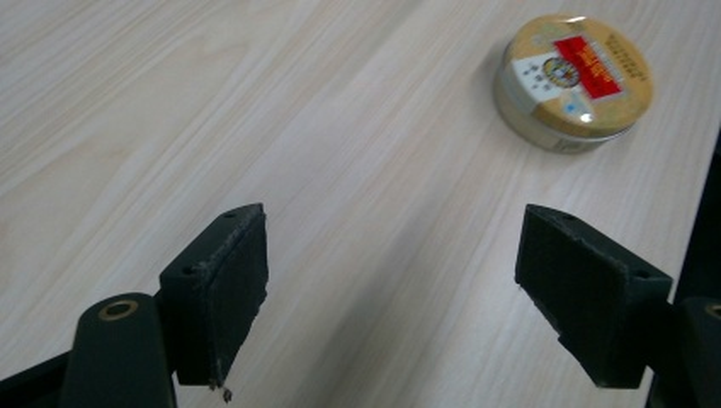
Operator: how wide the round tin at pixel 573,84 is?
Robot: around 6.6 cm
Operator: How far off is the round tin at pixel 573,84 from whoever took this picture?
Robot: around 17.1 cm
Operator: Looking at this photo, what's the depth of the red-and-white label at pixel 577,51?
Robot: around 17.9 cm
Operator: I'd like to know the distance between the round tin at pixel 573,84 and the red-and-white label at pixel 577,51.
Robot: around 2.1 cm
